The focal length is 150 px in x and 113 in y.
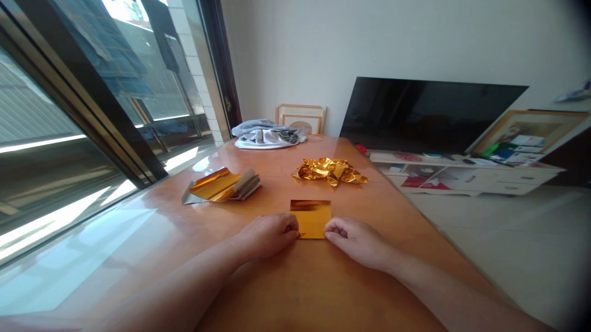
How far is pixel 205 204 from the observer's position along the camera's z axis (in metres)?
0.406

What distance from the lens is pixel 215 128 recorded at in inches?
55.76

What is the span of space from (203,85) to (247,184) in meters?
1.300

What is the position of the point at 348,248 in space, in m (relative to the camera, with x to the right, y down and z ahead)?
(0.088, 0.179, 0.252)

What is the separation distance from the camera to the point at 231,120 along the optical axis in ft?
4.189

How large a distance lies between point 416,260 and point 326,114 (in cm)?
158.2

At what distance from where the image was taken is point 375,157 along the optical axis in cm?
141.6

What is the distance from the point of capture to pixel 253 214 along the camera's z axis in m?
0.368

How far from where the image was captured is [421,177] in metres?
1.649

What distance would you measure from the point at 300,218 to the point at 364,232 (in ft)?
1.499

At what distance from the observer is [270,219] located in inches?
10.80

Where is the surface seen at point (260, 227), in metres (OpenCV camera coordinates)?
(-0.061, 0.130, 0.250)

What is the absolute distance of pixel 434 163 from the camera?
55.91 inches

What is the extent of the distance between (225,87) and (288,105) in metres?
0.563

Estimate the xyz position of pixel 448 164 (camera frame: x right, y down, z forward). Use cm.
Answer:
(145.6, -7.3, 141.6)

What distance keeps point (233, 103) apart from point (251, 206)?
4.125ft

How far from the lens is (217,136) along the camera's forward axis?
147.8 centimetres
